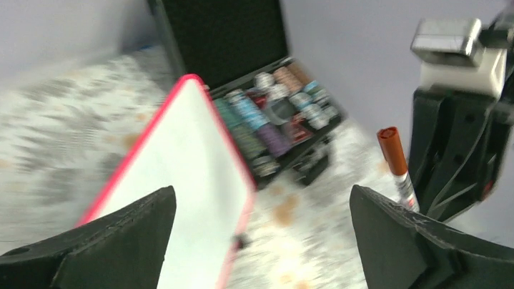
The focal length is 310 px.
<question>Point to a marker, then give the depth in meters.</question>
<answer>x=396, y=167, 0.207m</answer>
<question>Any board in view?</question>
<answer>yes</answer>
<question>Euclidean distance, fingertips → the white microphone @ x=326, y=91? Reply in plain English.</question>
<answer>There isn't a white microphone in this view.</answer>
